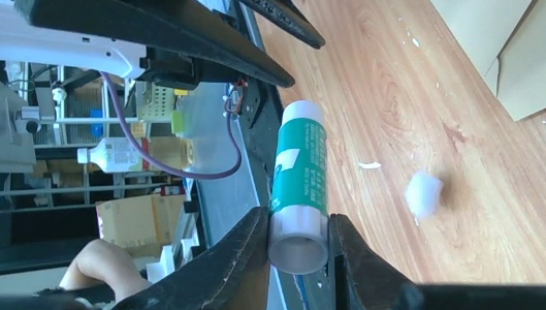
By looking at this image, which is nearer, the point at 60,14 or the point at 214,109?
the point at 60,14

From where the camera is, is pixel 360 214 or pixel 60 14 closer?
pixel 60 14

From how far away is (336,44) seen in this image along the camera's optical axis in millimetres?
403

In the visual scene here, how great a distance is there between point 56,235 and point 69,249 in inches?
13.54

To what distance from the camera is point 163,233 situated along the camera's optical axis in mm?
4287

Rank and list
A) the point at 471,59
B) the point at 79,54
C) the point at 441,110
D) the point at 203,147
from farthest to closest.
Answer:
the point at 203,147
the point at 79,54
the point at 441,110
the point at 471,59

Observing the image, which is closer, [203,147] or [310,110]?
[310,110]

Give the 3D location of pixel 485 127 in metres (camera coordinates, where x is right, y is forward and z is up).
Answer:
(0.123, 0.245, 0.016)

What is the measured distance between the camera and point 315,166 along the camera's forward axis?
0.151 meters

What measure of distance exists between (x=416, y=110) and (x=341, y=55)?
0.392 feet

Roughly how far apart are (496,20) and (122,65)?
1.425 feet

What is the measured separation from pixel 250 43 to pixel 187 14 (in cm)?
3.5

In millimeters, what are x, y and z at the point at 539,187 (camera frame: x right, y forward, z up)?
(137, 213, -17)

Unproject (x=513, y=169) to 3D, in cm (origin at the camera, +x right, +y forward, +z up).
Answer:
(13.1, 22.8, -0.8)

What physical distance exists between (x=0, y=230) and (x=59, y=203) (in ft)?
1.825

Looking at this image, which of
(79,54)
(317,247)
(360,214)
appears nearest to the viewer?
(317,247)

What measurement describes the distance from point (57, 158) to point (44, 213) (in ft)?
2.279

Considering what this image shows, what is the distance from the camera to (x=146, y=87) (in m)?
1.067

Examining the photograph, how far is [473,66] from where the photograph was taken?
25.3 cm

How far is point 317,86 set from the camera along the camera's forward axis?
1.460 feet

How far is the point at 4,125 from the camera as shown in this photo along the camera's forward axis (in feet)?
3.258

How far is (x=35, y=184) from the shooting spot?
4627 millimetres

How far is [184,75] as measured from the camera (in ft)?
1.930
